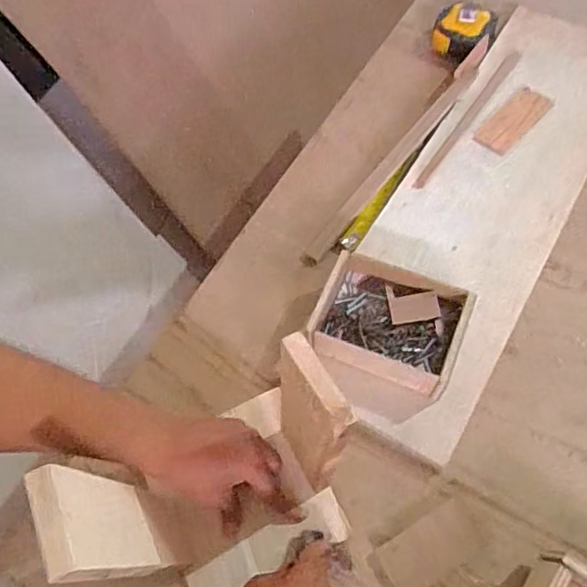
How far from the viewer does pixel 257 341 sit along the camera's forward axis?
0.62m

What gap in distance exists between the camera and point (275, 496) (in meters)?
0.52

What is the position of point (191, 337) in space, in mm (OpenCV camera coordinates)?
(-115, 50, 629)

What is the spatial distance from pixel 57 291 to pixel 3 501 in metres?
0.36

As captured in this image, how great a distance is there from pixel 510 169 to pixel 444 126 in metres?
0.10

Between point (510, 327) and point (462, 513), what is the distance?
0.659ft

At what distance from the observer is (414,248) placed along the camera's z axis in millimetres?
653

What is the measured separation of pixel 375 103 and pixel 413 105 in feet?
0.17

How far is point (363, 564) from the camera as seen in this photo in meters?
0.51

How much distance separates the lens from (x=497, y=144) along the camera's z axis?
715 millimetres

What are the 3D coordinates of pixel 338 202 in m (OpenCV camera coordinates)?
(0.056, -0.112, 0.691)

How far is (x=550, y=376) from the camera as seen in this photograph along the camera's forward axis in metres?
0.58

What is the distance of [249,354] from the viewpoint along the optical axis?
619 millimetres

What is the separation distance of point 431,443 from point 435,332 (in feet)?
0.36

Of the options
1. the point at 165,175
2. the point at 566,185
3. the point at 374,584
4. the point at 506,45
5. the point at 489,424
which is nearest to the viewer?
the point at 374,584

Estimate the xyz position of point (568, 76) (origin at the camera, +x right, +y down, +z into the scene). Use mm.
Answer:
(378, -297, 770)

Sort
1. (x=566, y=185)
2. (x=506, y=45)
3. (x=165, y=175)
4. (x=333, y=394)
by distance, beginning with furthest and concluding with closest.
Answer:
1. (x=165, y=175)
2. (x=506, y=45)
3. (x=566, y=185)
4. (x=333, y=394)

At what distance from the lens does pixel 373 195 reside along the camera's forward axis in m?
0.69

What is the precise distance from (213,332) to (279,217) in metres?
0.17

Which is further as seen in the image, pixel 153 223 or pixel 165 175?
pixel 165 175

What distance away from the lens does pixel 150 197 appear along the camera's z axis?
1.08m

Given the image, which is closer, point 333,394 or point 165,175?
point 333,394

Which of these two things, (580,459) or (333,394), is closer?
(333,394)
